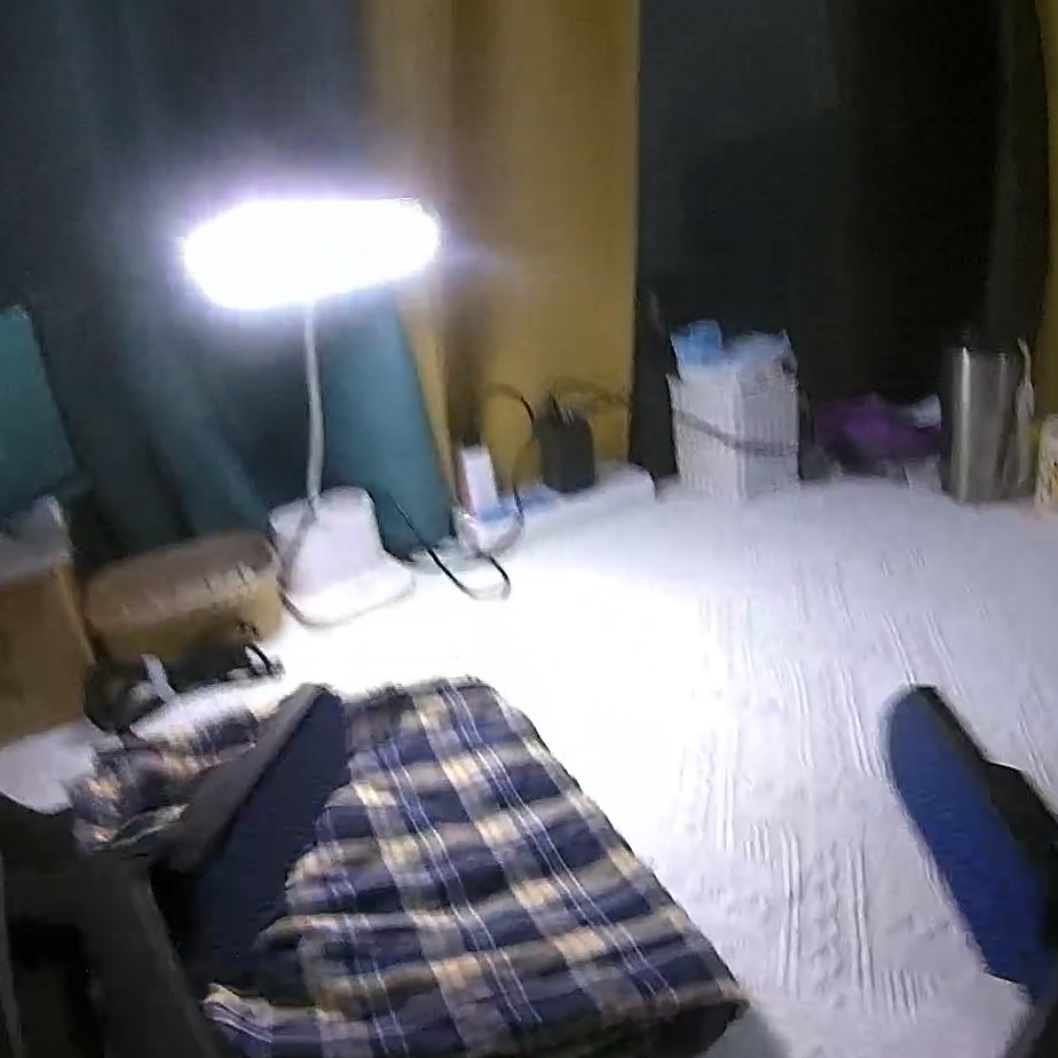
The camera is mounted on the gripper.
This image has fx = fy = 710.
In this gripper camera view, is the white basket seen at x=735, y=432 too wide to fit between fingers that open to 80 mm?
Yes.
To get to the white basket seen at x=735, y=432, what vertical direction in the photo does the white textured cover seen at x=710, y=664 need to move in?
up
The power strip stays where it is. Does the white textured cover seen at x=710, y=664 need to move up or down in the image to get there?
up
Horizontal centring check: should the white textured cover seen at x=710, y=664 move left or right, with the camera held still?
left
